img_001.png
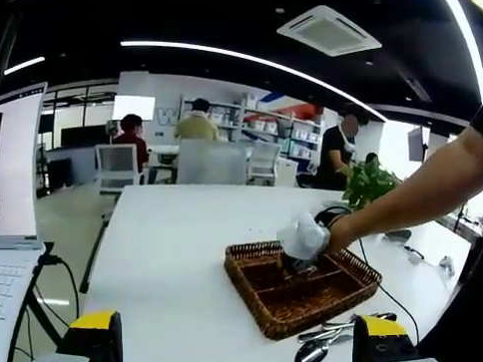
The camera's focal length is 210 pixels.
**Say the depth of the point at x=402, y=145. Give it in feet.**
approx. 13.5 ft

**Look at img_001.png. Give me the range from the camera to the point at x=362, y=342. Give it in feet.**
approx. 0.2 ft

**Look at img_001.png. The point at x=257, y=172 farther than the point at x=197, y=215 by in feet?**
approx. 7.3 ft

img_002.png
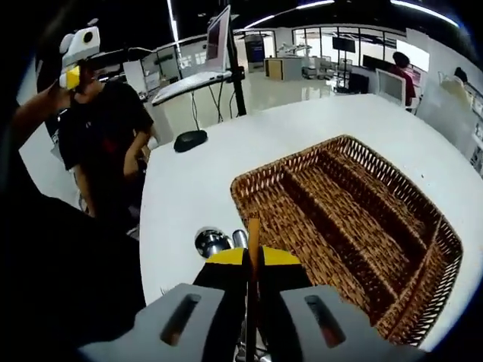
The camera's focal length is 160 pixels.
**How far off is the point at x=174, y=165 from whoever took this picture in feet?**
approx. 1.2 ft

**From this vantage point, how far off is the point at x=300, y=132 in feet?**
approx. 1.3 ft

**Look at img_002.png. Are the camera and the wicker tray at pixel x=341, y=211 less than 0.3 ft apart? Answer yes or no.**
no

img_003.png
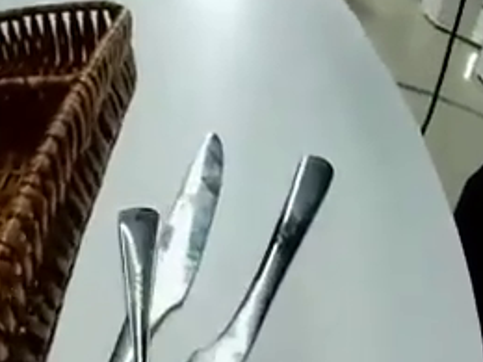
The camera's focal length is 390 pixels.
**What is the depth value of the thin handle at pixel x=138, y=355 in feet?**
approx. 0.4 ft

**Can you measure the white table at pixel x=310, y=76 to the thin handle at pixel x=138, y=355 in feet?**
approx. 0.8 ft

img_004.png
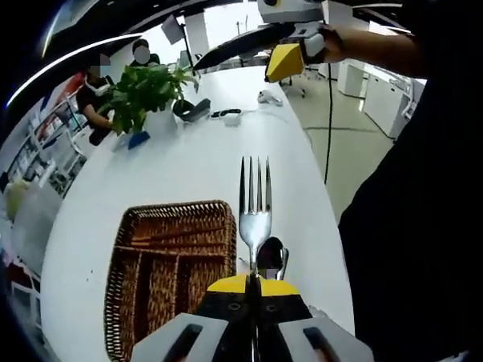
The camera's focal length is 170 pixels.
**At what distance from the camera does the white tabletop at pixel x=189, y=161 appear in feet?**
approx. 1.5 ft

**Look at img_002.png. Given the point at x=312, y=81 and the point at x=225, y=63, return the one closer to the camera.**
the point at x=225, y=63

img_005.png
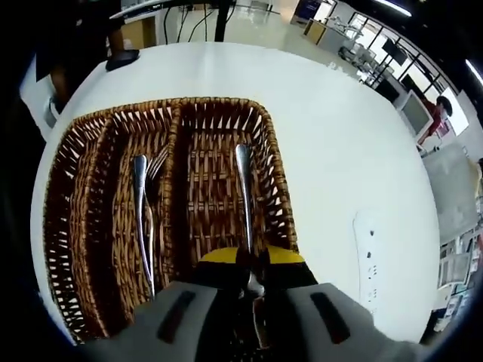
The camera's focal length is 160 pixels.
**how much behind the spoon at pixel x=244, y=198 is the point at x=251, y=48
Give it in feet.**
approx. 0.5 ft

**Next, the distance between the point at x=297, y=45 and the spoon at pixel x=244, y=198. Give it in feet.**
approx. 13.7 ft

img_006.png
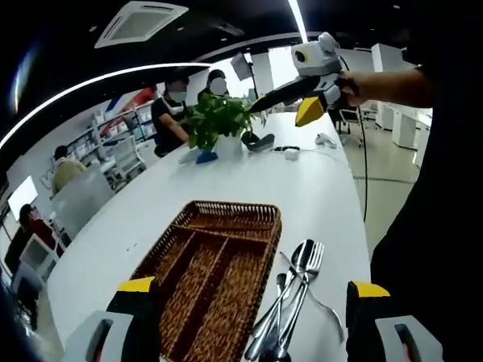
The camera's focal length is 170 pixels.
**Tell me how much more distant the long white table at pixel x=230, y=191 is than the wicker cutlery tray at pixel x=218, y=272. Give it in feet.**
approx. 0.9 ft

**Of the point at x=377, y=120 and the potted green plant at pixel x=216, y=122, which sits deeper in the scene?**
the point at x=377, y=120

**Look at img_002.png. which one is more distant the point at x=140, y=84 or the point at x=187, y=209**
the point at x=140, y=84

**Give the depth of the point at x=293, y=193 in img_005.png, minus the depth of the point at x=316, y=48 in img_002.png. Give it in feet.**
-11.2 ft

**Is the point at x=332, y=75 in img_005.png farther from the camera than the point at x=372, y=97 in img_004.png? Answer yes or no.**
no

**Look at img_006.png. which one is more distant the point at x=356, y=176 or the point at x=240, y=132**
the point at x=356, y=176

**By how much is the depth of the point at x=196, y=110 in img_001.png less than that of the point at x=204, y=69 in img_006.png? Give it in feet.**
8.9 ft

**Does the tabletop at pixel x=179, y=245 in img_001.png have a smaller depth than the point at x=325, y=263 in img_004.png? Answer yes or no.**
no

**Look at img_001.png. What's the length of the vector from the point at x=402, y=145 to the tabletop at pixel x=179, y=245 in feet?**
approx. 18.5 ft

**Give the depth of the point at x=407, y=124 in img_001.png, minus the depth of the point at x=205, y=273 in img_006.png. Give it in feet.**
12.2 ft

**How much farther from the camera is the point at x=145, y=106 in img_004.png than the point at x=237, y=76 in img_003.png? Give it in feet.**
0.7 ft

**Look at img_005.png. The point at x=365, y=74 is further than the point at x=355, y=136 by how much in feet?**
approx. 9.2 ft

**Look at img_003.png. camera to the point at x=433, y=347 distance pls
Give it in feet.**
approx. 0.5 ft

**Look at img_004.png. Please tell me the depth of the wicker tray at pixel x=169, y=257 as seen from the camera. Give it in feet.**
approx. 0.8 ft

